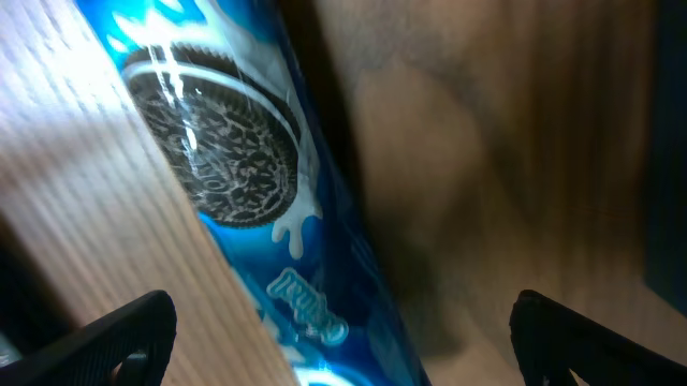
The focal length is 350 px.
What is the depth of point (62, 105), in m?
0.12
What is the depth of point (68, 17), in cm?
10.7
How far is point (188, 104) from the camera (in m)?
0.07
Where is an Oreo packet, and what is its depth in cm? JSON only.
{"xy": [201, 54], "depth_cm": 7.3}
